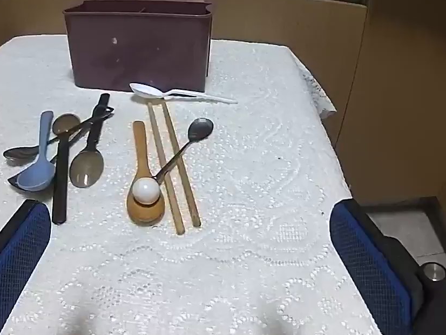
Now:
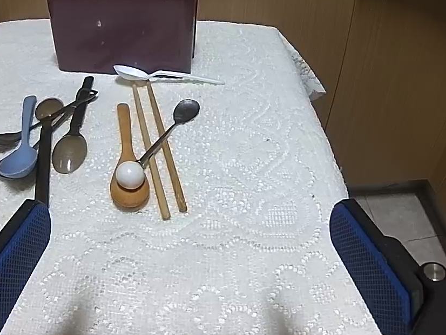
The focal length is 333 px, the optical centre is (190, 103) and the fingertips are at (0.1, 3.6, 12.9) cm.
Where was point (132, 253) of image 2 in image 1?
[147, 265]
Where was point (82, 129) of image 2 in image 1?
[98, 145]
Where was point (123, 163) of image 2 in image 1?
[140, 179]
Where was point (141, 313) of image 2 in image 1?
[155, 322]
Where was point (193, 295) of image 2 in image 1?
[206, 306]
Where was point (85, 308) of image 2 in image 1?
[101, 317]
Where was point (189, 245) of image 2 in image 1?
[202, 258]
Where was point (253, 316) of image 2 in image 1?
[263, 326]
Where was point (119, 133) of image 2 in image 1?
[135, 149]
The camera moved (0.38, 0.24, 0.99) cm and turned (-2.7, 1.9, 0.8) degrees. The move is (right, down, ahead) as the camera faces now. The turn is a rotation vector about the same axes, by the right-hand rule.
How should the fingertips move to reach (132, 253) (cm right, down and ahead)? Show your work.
In image 1: (147, 265)
Lens distortion: too large to triangulate
Estimated depth ≈ 20.0 cm
Right of the camera ≈ -3.8 cm
Down from the camera ≈ 9.8 cm
Offset = (right, down, depth) - fingertips = (-3.8, 9.8, 20.0) - (0.1, 3.6, 12.9) = (-3.9, 6.2, 7.1) cm
Between the fingers? no
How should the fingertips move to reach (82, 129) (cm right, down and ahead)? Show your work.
In image 1: (98, 145)
Lens distortion: small
Without the rotation = (98, 145) rotated by (2.7, -1.9, -0.8) degrees = (87, 131)
Disparity in x = 87 - 82 = 5 px, too small to triangulate
Estimated depth ≈ 31.5 cm
Right of the camera ≈ -10.6 cm
Down from the camera ≈ 2.6 cm
Offset = (right, down, depth) - fingertips = (-10.6, 2.6, 31.5) - (0.1, 3.6, 12.9) = (-10.7, -1.0, 18.6) cm
Between the fingers? no
